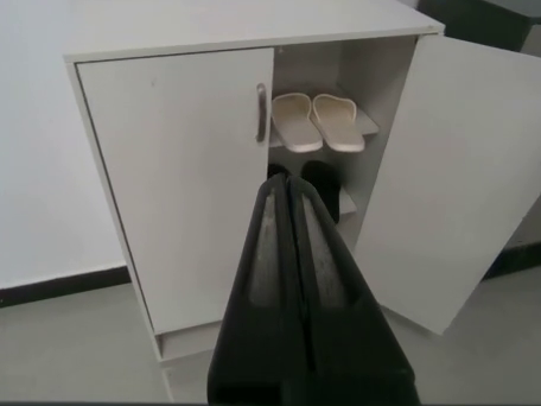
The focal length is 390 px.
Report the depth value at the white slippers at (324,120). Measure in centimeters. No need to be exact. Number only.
71
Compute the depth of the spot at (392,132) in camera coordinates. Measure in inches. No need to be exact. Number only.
27
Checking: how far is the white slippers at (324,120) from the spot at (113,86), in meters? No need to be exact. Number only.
0.38
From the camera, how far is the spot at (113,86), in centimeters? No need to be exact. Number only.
46
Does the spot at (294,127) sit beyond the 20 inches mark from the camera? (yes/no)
yes
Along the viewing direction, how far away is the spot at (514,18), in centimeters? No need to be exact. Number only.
64
